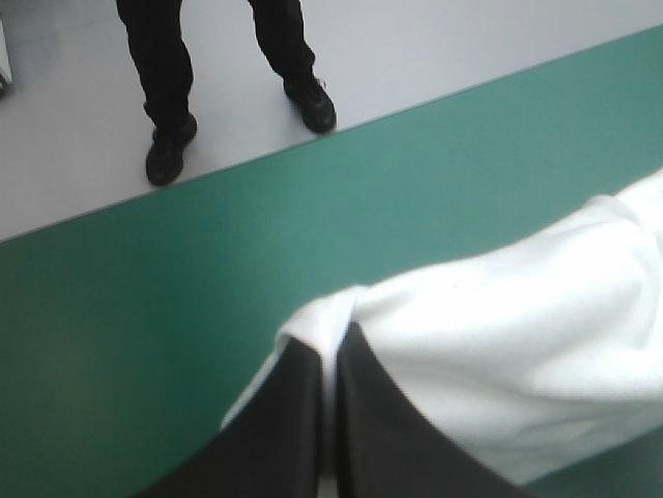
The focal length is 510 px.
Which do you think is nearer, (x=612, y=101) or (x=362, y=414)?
(x=362, y=414)

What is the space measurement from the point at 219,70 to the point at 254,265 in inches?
57.06

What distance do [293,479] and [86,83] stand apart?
2066 millimetres

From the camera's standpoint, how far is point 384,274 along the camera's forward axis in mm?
529

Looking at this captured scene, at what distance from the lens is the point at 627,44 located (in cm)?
67.3

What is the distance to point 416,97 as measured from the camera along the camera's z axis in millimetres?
1612

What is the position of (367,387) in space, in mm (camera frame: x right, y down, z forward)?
(7, 28, 86)

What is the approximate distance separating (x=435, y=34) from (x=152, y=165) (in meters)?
1.032

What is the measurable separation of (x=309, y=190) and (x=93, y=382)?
0.969 ft

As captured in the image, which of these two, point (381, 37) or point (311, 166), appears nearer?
point (311, 166)

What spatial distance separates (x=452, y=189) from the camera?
577 mm

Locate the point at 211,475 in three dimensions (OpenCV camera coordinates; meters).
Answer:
(-0.014, 0.030, 0.062)

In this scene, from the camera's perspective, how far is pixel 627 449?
42.4cm

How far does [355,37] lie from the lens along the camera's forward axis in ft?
5.859

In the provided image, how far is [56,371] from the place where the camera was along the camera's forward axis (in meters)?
0.504

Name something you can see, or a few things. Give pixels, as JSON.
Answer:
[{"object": "white cloth", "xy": [497, 343]}]

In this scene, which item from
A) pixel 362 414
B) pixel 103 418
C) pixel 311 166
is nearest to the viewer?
pixel 362 414

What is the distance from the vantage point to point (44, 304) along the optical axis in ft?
1.789
